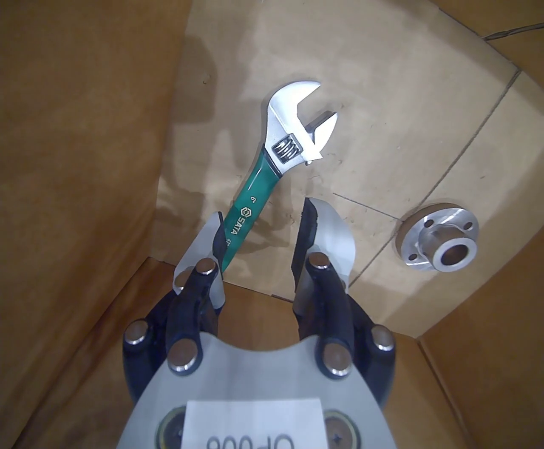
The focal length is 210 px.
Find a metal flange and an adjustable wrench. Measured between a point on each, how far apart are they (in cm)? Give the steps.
Metal flange: at (437, 242), depth ≈ 12.5 cm
Adjustable wrench: at (272, 170), depth ≈ 12.3 cm
Offset in the image plane ≈ 11.7 cm
Depth offset = 12.5 - 12.3 = 0.2 cm
Total distance = √(offset in the image plane² + depth offset²) = √(11.7² + 0.2²) = 11.7 cm
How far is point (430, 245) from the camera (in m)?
0.129
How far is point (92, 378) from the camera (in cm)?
9.6
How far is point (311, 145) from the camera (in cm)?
11.5
